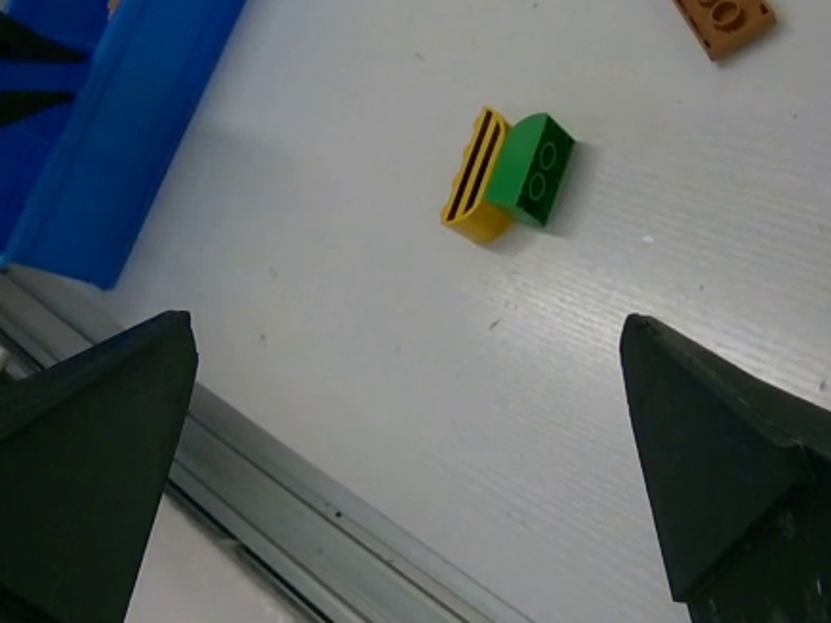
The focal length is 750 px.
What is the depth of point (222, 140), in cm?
53.8
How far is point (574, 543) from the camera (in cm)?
31.1
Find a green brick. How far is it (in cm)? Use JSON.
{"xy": [528, 170], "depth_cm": 34.6}
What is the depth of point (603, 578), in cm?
30.0
